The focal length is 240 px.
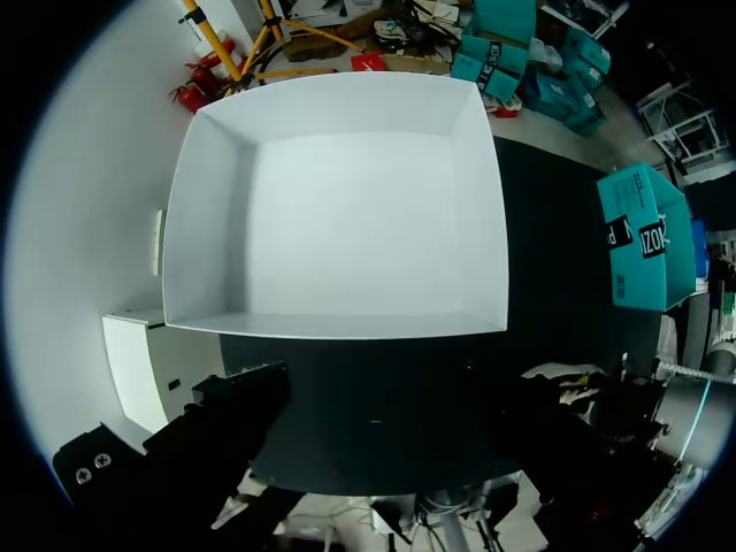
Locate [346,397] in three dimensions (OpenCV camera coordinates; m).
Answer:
(-0.043, 0.178, 0.347)

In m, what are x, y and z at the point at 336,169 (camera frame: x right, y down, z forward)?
(-0.059, -0.173, 0.341)

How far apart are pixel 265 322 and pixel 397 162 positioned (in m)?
0.29

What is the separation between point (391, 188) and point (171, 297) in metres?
0.34

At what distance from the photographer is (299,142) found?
0.34m

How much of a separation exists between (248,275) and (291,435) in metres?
0.29

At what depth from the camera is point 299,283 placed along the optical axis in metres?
0.34

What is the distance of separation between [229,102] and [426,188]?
31.8cm

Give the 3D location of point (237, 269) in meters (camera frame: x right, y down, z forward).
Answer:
(-0.219, -0.021, 0.344)

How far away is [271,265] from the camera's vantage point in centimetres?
34.4

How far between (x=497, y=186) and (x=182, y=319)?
0.40 m

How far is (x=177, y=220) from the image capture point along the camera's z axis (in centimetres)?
22.2

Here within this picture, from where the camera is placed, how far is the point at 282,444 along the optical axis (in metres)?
0.35

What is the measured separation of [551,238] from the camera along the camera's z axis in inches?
13.52

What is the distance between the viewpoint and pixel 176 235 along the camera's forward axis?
0.22 meters

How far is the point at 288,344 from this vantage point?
0.35 meters

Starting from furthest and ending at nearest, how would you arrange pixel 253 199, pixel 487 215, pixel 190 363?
pixel 190 363, pixel 253 199, pixel 487 215

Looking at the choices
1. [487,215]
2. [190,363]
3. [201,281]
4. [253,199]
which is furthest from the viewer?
[190,363]

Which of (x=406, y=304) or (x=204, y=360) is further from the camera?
(x=204, y=360)

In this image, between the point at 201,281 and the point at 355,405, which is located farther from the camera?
the point at 355,405

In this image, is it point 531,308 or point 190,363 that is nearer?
point 531,308

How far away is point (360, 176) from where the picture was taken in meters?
0.34

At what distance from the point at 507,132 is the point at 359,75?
1.31m
